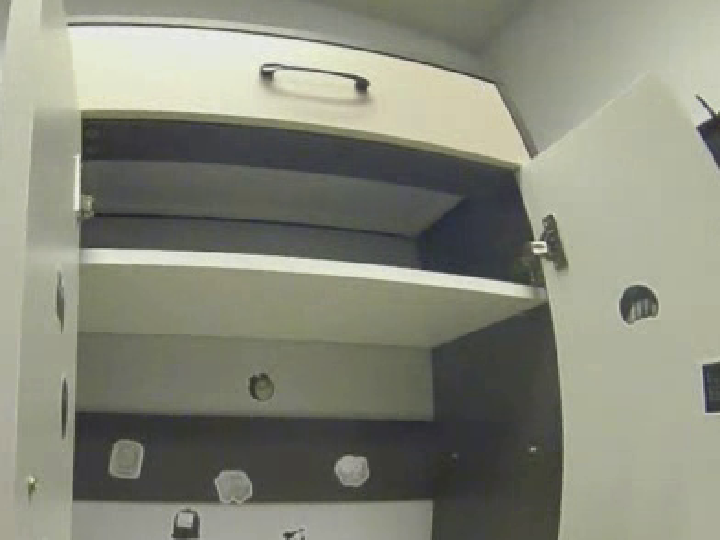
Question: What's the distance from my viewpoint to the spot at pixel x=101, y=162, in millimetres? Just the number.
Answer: 572

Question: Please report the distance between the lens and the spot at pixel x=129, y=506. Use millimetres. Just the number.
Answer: 591

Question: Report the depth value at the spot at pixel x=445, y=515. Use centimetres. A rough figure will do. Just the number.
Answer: 72

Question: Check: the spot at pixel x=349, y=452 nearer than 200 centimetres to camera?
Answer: Yes

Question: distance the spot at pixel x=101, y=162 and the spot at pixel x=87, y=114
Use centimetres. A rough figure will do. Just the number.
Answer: 10

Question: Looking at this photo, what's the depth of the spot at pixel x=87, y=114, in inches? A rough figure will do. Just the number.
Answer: 19

